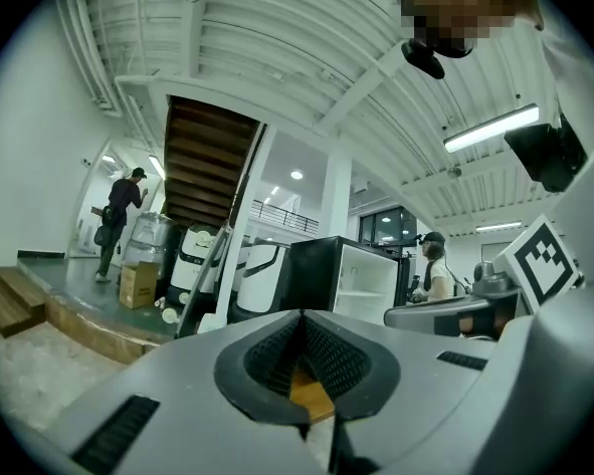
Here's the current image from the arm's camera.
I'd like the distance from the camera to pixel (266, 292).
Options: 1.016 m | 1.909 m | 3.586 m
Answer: 1.909 m
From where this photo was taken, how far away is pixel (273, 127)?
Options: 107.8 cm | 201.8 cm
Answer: 201.8 cm
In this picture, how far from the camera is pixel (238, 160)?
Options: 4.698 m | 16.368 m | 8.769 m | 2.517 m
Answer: 2.517 m
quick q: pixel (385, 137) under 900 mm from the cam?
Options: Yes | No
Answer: No
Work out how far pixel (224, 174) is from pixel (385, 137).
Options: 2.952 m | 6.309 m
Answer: 2.952 m
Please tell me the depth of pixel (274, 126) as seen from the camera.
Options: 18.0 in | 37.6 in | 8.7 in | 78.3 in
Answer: 78.3 in
